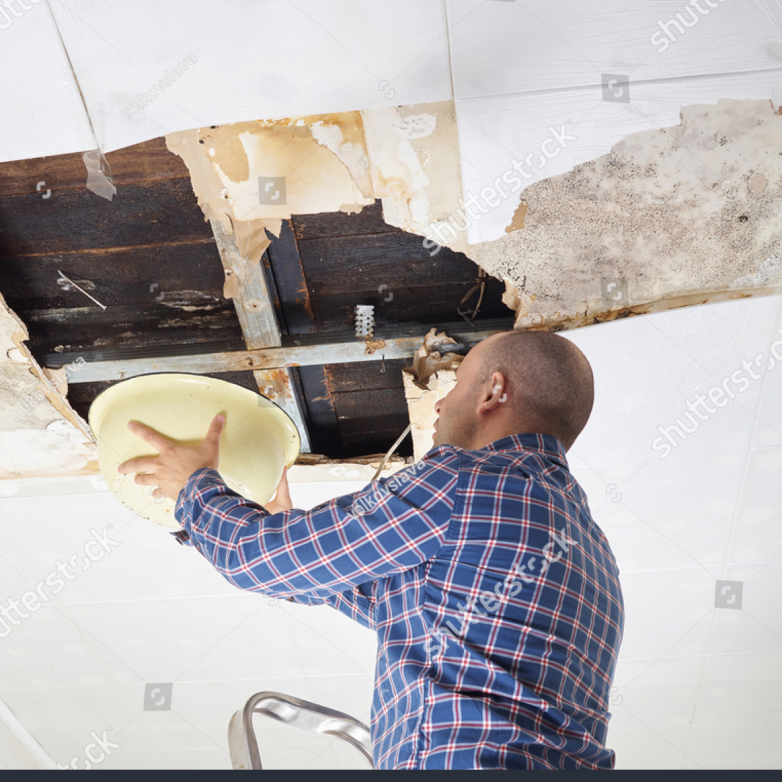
1. Please tell me the depth of the man as seen from the camera. [m] Leave out the unit.
2.0
2. Is distance camera to the surface at 540,87 smaller than 1.1 m? Reply YES or NO.
NO
3. What is the distance between the surface at 540,87 and the man at 449,565, measured point to point, in m? Leave out the unit.
1.0
4. Distance of the surface at 425,648 from the lens, in m? Leave out the unit.
2.0
5. Camera-to-surface at 485,17 range, in m? Leave out the unit.
2.1
6. Give the depth of the surface at 651,228 relative to the camera. [m] Leave out the unit.
2.4
7. what's the real distance the surface at 651,228 to the surface at 425,648
[m] Leave out the unit.
1.1
